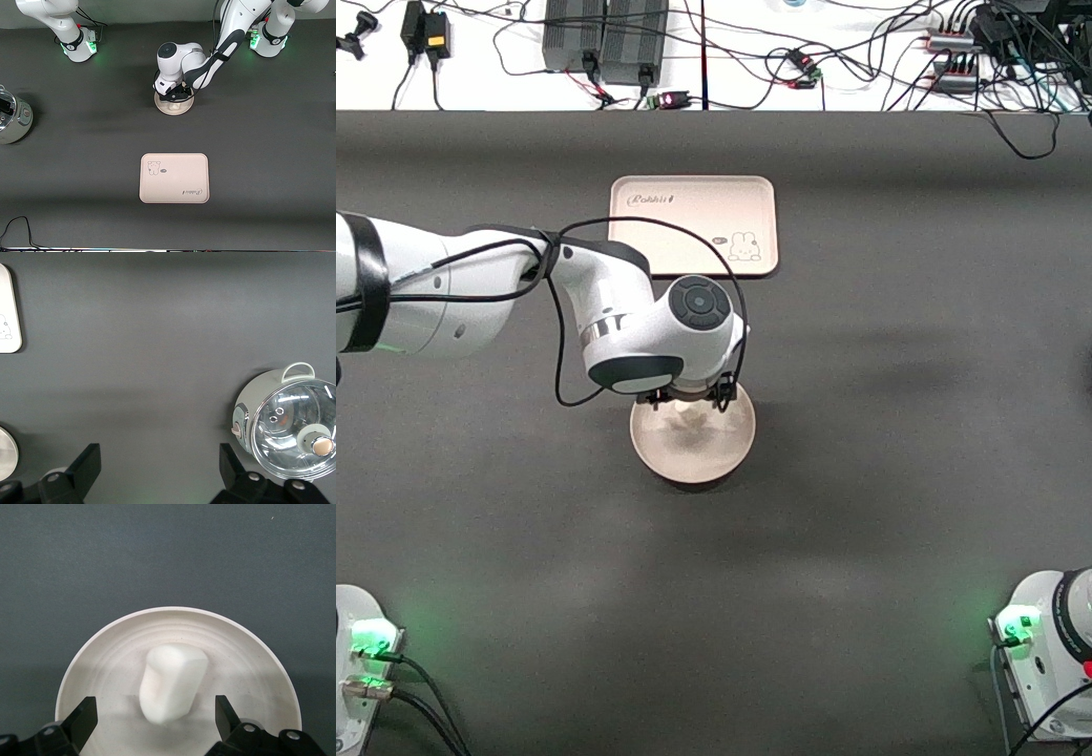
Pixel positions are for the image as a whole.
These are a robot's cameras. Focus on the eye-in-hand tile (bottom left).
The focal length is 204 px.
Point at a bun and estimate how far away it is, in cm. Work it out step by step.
Pixel: (172, 683)
Edge pixels: (163, 724), (181, 643)
Size in pixels = √((181 - 163)² + (724 - 643)²) = 83 px
Real size ≈ 7.2 cm
Distance = focal length × real size / size in pixels = 204 × 7.2 / 83 = 17.7 cm
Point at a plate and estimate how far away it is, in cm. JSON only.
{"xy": [105, 657], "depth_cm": 17.9}
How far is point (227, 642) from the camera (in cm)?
17.6
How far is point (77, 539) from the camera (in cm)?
18.3
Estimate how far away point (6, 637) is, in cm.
19.5
